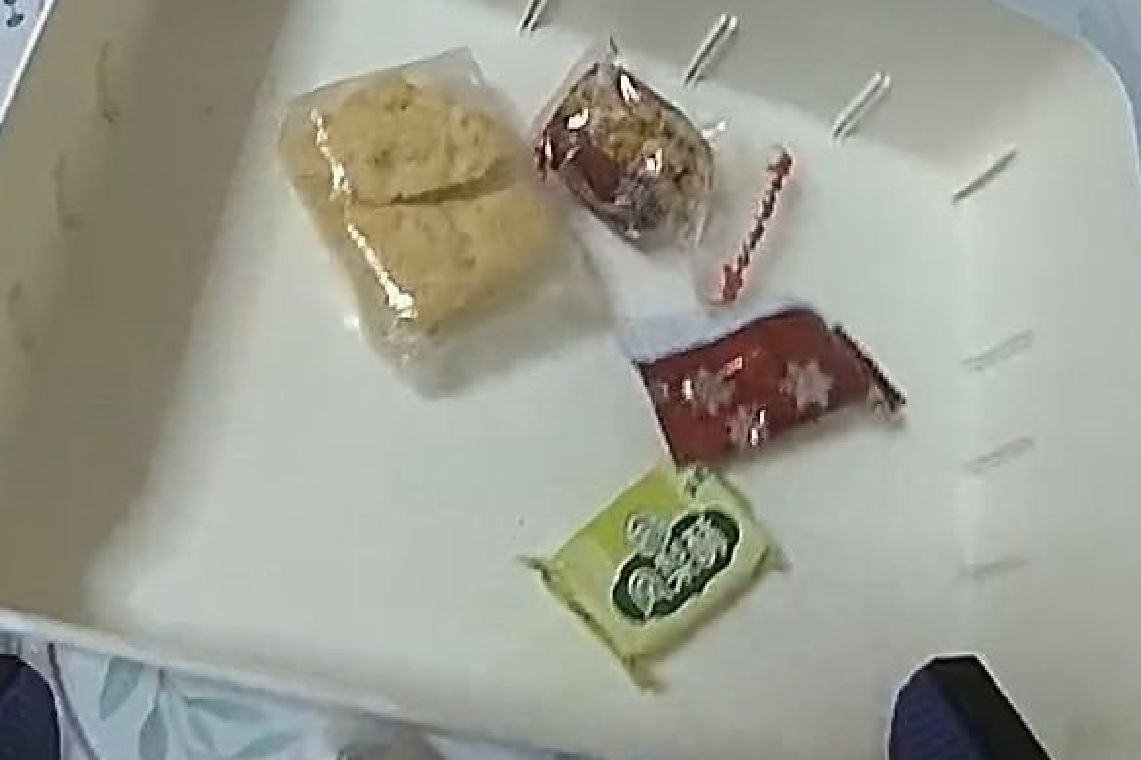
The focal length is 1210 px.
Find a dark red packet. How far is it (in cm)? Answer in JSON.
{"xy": [762, 380], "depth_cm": 35.4}
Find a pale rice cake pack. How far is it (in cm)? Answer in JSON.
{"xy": [422, 206], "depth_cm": 33.5}
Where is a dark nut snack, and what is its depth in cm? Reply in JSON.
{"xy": [622, 157], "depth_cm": 35.9}
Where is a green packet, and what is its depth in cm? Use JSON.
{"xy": [655, 553], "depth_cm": 32.7}
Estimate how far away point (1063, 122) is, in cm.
37.3
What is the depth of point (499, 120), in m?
0.350
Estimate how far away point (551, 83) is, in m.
0.393
